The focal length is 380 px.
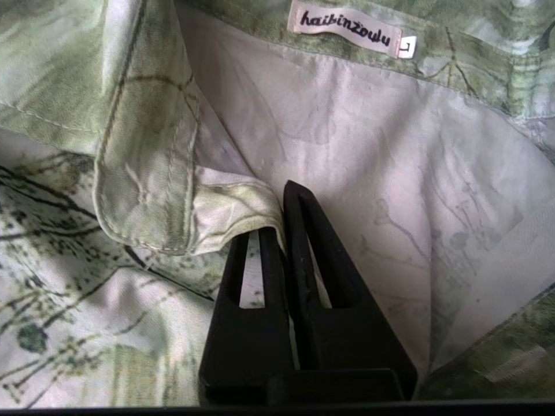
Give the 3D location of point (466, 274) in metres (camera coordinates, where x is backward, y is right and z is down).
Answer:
(-0.168, 0.080, 0.029)

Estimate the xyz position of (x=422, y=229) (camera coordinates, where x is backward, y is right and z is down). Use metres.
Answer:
(-0.161, 0.060, 0.009)

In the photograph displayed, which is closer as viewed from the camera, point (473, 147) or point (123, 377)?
point (123, 377)

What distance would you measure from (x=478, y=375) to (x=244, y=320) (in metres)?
0.08

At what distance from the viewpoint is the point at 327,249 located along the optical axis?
0.10 metres

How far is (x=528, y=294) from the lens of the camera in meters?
0.12

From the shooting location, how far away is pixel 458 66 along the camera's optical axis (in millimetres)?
187

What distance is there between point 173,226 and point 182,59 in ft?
0.18

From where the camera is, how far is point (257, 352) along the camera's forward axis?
0.245 feet

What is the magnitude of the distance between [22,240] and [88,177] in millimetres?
27

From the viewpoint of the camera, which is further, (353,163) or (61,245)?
(353,163)

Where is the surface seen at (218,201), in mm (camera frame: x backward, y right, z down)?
(-113, -18, -2)

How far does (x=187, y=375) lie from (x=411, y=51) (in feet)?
0.55

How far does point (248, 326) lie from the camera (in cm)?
8.1

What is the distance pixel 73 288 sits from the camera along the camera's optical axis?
107mm

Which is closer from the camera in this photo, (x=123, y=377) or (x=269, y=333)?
(x=269, y=333)

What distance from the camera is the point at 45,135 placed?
0.330 feet

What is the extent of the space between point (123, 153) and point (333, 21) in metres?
0.12

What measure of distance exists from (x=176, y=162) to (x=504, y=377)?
117 millimetres

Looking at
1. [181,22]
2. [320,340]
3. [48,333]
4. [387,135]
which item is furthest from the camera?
[387,135]

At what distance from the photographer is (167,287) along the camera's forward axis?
4.68 inches

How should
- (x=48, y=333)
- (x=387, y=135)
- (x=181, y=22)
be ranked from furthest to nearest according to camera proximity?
1. (x=387, y=135)
2. (x=181, y=22)
3. (x=48, y=333)

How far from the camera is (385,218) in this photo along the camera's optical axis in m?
0.16
